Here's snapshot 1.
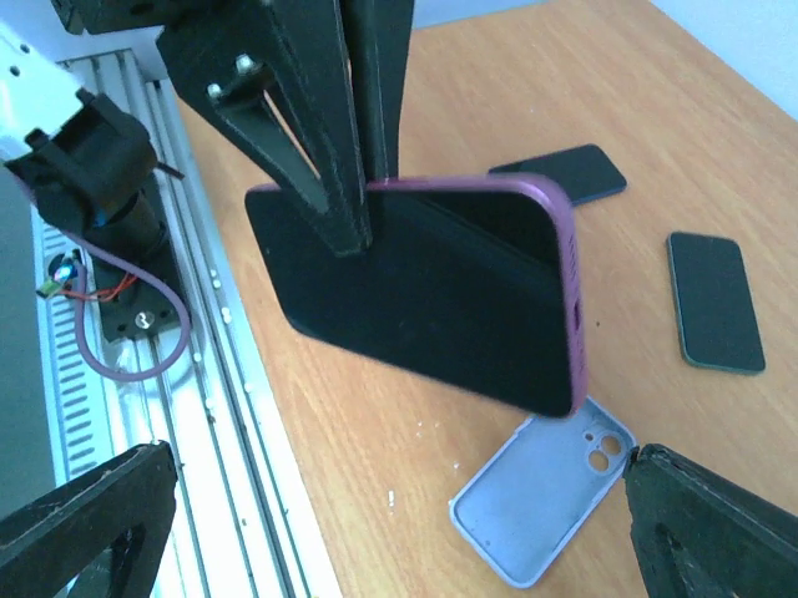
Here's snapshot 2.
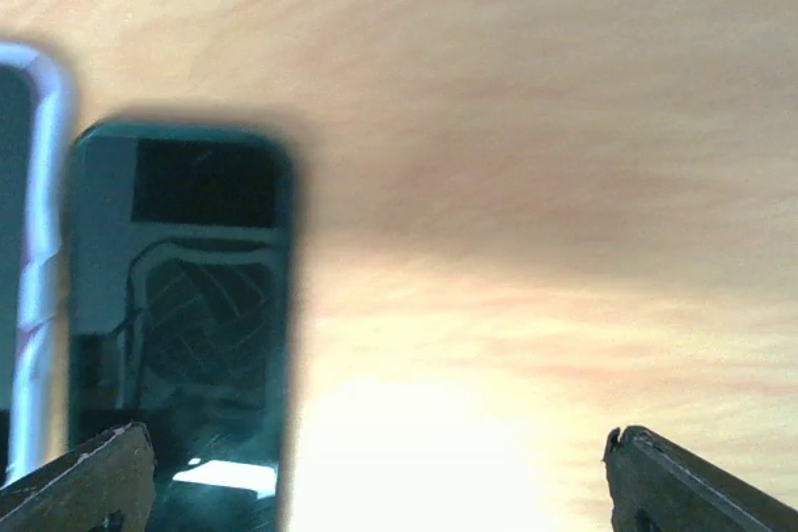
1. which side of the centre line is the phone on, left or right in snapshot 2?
left
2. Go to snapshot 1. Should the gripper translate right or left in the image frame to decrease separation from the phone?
right
